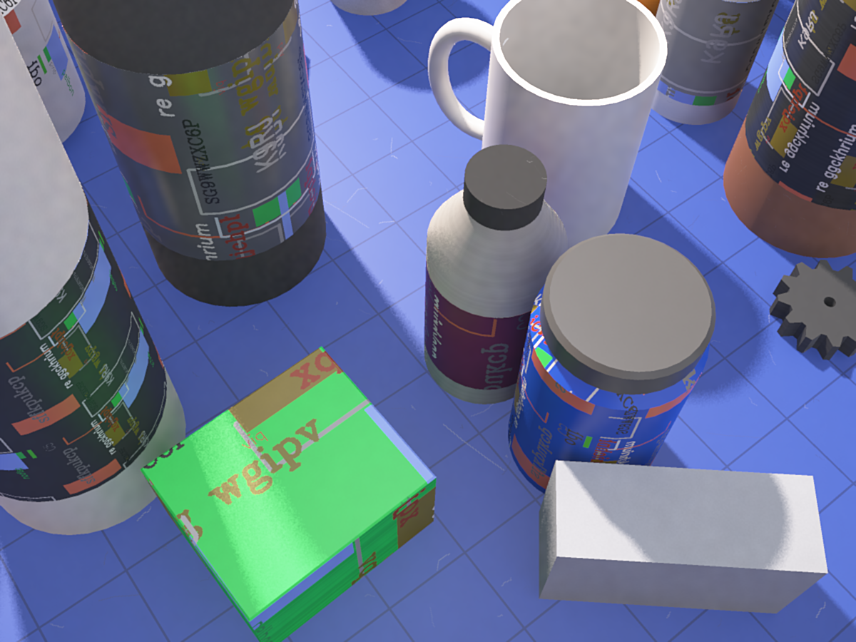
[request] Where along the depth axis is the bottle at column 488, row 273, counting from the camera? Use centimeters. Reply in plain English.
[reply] Somewhere near 36.6 cm.
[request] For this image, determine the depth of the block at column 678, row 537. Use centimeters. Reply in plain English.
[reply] I'd say 35.8 cm.
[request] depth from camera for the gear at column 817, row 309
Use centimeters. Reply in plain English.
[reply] The camera is 46.2 cm from the gear at column 817, row 309.
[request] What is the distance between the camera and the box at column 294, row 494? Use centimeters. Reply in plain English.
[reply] That's 37.0 cm.
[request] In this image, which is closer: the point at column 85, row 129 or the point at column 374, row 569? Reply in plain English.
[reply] The point at column 374, row 569, by the look of it.
